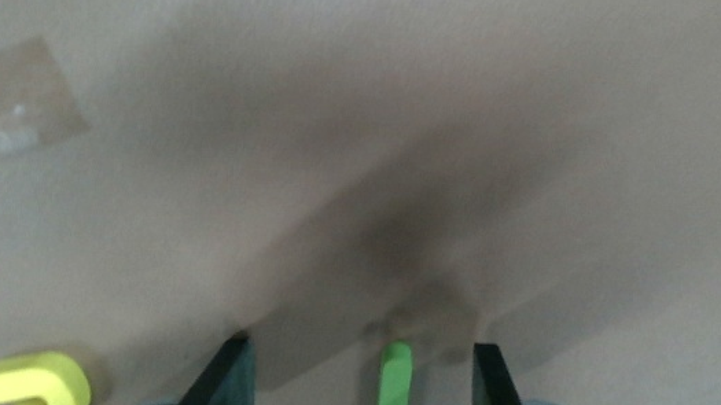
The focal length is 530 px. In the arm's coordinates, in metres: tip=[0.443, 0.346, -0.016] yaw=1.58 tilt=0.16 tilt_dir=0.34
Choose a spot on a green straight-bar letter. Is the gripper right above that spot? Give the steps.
Green straight-bar letter: at (394, 394)
Going straight down, the gripper lands at: (366, 365)
Gap right in the image ≈ 0.008 m
Gap up in the image ≈ -0.001 m
Image right, in the arm's axes = (cos(yaw), sin(yaw)) = (cos(1.58), sin(1.58)) = (-0.009, 1.000)
Image up, in the arm's axes = (-sin(yaw), cos(yaw)) = (-1.000, -0.009)
Move = gap right * image right + gap up * image up = 0.008 * (-0.009, 1.000) + (-0.001) * (-1.000, -0.009) = (0.001, 0.008) m
Goal = tip + move = (0.443, 0.346) + (0.001, 0.008) = (0.444, 0.354) m
Length of the move = sqrt(0.001^2 + 0.008^2) = 0.008 m
Lined up (within 0.02 m)? 0.008 < 0.02, so yes
